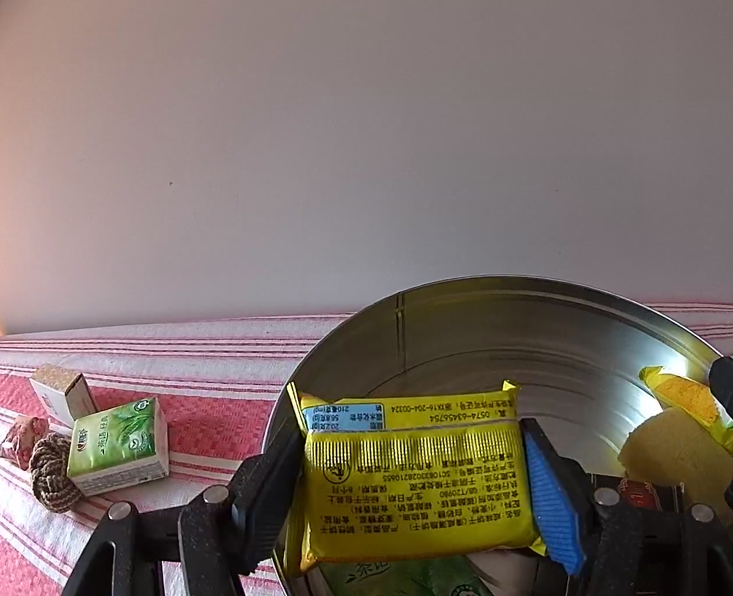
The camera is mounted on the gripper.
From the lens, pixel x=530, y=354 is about twenty-four centimetres away.
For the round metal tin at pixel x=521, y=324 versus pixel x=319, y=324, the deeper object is pixel x=319, y=324.
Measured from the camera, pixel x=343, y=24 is twenty-two centimetres away.
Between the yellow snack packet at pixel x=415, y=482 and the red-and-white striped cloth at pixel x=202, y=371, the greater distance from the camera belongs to the red-and-white striped cloth.
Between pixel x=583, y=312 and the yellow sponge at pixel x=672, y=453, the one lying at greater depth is pixel x=583, y=312.
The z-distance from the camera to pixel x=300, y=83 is twenty-four centimetres.
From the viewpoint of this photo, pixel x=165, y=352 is twenty-nine centimetres away.
